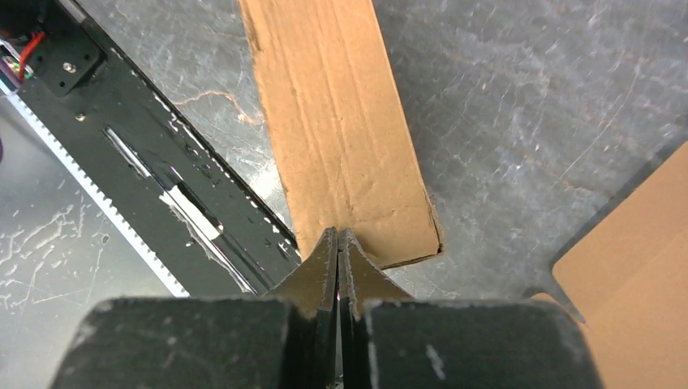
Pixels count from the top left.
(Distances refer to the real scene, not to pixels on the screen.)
dist the spot at pixel (388, 109) to the spot at pixel (194, 354)	5 in
range to the spot at pixel (489, 60)	13 in
point-to-point distance the spot at pixel (423, 41)–the spot at pixel (445, 232)	7 in
depth of the spot at pixel (518, 175)	12 in
depth excess of the spot at pixel (445, 232) over the spot at pixel (194, 354)	11 in
the spot at pixel (423, 41) range from camera	13 in
